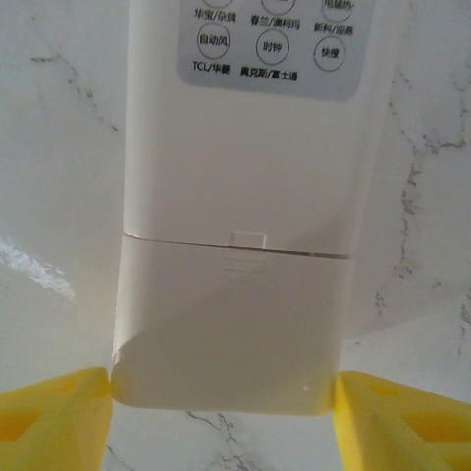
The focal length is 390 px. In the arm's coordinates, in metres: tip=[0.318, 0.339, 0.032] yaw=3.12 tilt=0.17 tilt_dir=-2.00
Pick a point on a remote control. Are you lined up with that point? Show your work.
Remote control: pixel (239, 196)
Spot straight below the gripper: (222, 387)
Error right in the picture ≈ 0.004 m
Error up in the picture ≈ 0.047 m
Picture right, in the arm's axes = (cos(yaw), sin(yaw)) = (cos(3.12), sin(3.12)) = (-1.000, 0.022)
Picture up, in the arm's axes = (-sin(yaw), cos(yaw)) = (-0.022, -1.000)
Move = error right × picture right + error up × picture up = 0.004 × (-1.000, 0.022) + 0.047 × (-0.022, -1.000) = (-0.005, -0.047) m
Goal = tip + move = (0.318, 0.339) + (-0.005, -0.047) = (0.313, 0.292) m
Length of the move = √((-0.005)² + (-0.047)²) = 0.047 m
Lined up (within 0.02 m)? 0.047 ≥ 0.02, so no
